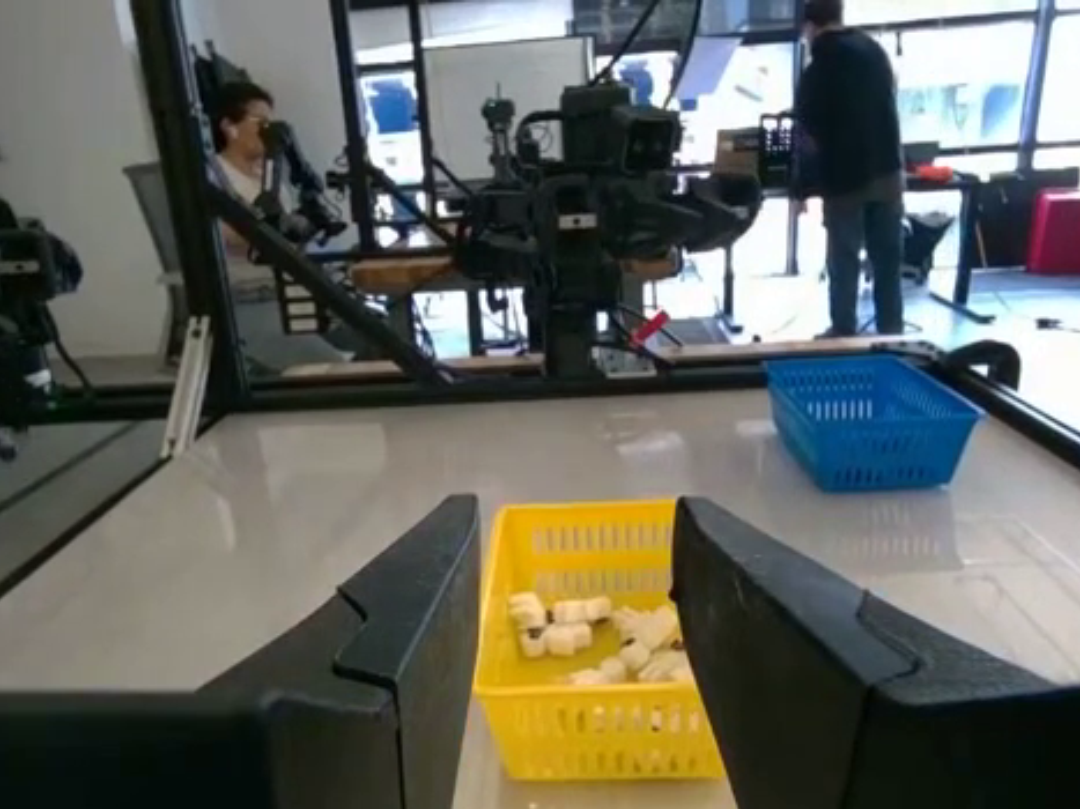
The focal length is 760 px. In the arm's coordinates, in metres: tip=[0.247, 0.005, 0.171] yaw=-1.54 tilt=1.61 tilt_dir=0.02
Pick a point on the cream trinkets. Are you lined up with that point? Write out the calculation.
Cream trinkets: pixel (583, 629)
Where the gripper would land if it went straight down: below the image
Gap right in the image ~ 0.012 m
Gap up in the image ~ 0.236 m
Image right, in the arm's axes = (cos(yaw), sin(yaw)) = (cos(-1.54), sin(-1.54)) = (0.031, -1.000)
Image up, in the arm's axes = (-sin(yaw), cos(yaw)) = (1.000, 0.031)
Move = gap right * image right + gap up * image up = 0.012 * (0.031, -1.000) + 0.236 * (1.000, 0.031) = (0.236, -0.005) m
Target = tip + move = (0.247, 0.005) + (0.236, -0.005) = (0.483, 0.000) m
Distance to move = sqrt(0.236**2 + (-0.005)**2) = 0.236 m
Lined up (within 0.02 m)? 0.236 >= 0.02, so no
